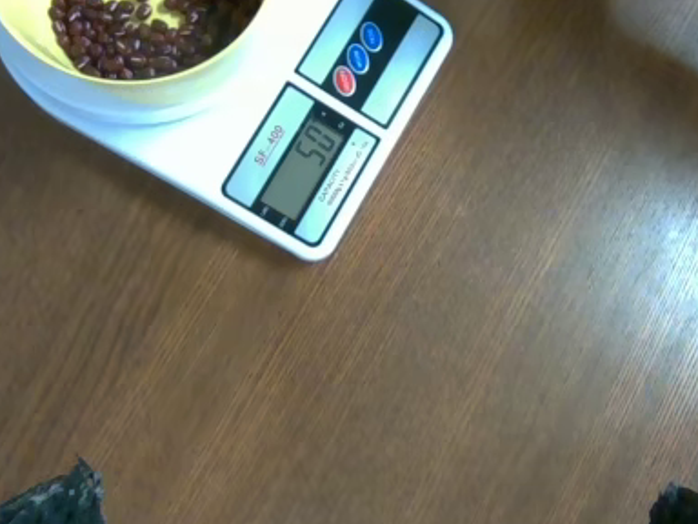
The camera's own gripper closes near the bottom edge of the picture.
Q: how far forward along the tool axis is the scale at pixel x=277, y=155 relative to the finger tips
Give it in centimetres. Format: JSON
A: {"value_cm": 22.9}
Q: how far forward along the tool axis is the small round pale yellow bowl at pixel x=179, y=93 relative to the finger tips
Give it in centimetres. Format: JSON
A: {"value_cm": 20.6}
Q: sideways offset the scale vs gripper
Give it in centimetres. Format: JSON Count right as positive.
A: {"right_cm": -5.4}
